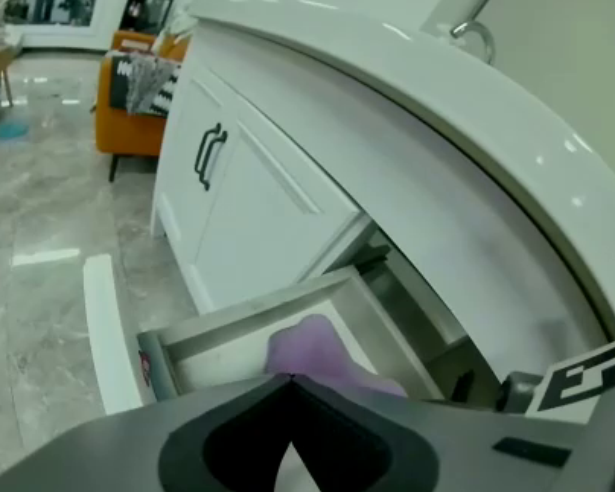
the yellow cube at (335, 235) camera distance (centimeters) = Not in the image.
